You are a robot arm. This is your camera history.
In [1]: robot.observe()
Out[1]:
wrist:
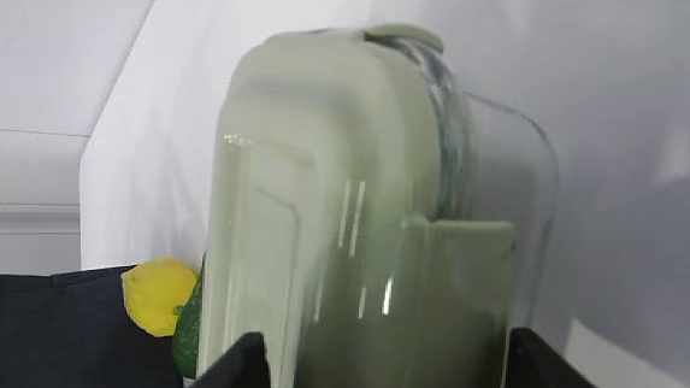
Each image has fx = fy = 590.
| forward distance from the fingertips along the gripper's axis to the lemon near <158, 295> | 23.3 cm |
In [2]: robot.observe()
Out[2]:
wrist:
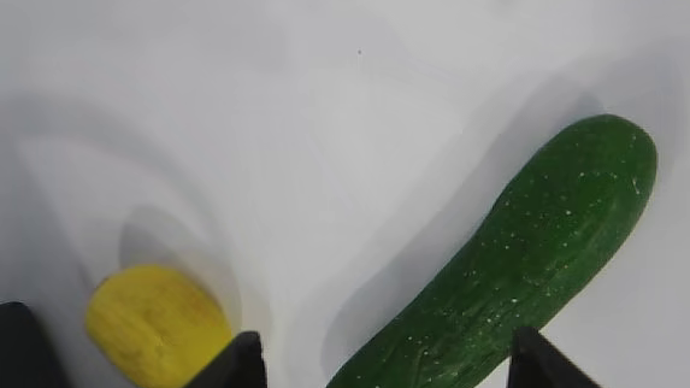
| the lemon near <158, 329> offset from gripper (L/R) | left by 9.7 cm |
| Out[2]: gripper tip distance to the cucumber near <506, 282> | 10.3 cm |
